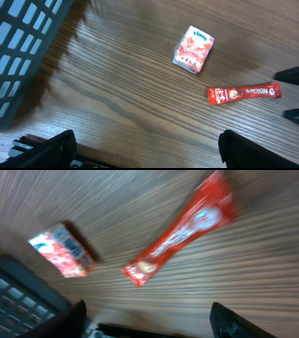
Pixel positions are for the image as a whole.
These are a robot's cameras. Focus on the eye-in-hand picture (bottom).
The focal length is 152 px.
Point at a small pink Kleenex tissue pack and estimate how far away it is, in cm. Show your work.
Pixel: (63, 249)
Endpoints: (43, 230), (87, 274)
Size in the image = √((87 − 43)² + (274 − 230)²) = 62 px
True size ≈ 7.3 cm
Depth = focal length × true size / size in the image = 152 × 7.3 / 62 = 17.9 cm
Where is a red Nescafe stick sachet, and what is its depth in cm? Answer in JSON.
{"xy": [184, 228], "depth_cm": 11.3}
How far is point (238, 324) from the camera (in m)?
0.067
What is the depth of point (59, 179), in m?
0.144
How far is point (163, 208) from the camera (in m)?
0.125
